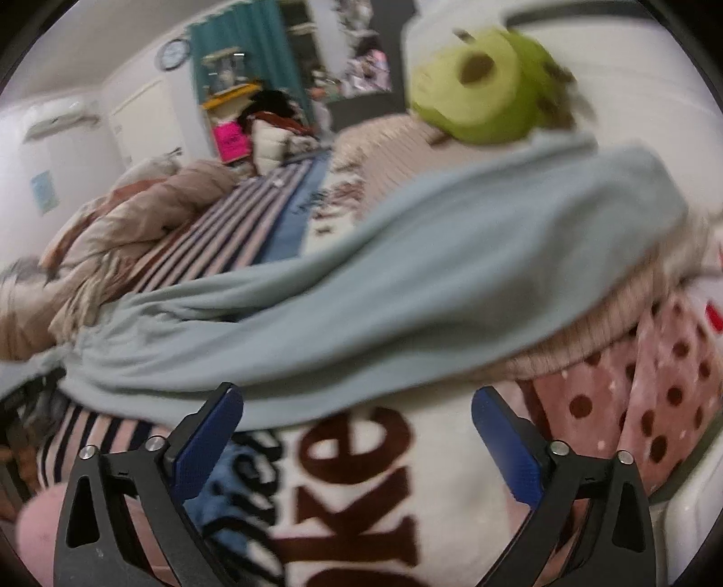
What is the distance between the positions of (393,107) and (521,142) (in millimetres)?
1136

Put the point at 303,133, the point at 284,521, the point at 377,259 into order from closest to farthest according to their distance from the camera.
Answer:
the point at 284,521
the point at 377,259
the point at 303,133

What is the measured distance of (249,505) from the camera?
0.471ft

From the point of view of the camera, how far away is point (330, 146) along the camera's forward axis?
1755 millimetres

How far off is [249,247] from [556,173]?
0.498 metres

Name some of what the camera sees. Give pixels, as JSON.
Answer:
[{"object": "pink polka-dot blanket", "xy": [654, 398]}]

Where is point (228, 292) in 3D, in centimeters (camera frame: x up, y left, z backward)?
(1.7, 15.2, -31.0)

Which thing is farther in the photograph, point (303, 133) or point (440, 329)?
point (303, 133)

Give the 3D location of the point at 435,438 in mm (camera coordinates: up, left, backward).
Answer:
(-80, -49, -151)

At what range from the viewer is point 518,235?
0.156 metres

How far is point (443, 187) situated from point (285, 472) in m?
0.253

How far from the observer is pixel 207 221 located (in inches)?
31.04

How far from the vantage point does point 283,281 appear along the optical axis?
10.97 inches

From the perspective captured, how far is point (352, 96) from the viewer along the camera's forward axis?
112.5 centimetres

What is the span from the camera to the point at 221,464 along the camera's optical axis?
168 mm

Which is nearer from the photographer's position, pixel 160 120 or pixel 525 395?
pixel 525 395

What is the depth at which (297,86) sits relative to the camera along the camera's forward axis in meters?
2.089

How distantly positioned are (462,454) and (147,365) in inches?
13.73
